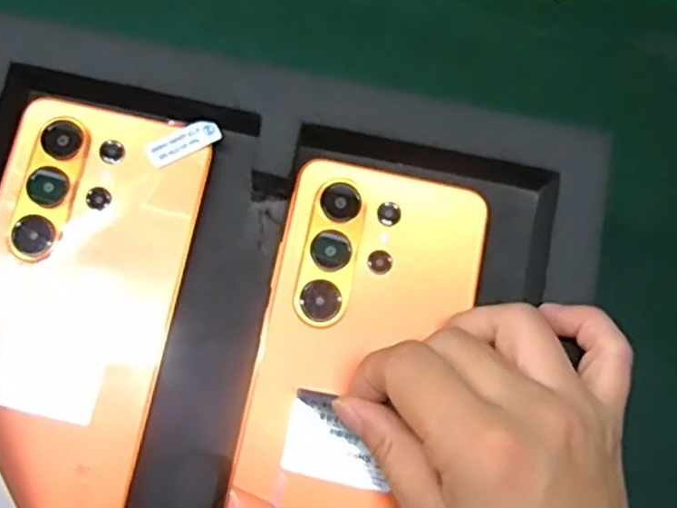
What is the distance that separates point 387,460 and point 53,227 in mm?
153

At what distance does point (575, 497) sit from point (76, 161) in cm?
21.2

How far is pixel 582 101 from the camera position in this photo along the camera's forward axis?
37.9cm

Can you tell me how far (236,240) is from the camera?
0.915ft

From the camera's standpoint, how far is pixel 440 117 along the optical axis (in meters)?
0.274

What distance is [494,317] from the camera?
0.246 m

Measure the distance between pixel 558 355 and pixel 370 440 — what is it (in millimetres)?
68

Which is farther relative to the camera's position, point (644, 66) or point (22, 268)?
point (644, 66)

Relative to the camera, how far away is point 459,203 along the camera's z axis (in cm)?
28.1

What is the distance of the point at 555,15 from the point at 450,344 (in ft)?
0.811

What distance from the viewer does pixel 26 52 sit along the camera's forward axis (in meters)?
0.263

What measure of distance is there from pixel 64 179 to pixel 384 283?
0.132 metres

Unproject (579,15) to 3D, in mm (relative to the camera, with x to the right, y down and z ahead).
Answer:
(134, -133, 402)

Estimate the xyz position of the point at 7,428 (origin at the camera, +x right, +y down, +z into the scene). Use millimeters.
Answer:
(-122, 64, 247)

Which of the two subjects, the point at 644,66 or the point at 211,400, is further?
the point at 644,66

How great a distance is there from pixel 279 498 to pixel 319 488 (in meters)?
0.016

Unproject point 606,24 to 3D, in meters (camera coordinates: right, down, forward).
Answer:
(0.148, -0.128, 0.401)

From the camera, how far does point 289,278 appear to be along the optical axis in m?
0.270

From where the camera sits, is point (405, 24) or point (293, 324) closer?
point (293, 324)

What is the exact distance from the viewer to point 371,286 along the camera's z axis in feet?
0.892

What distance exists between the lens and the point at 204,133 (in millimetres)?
279
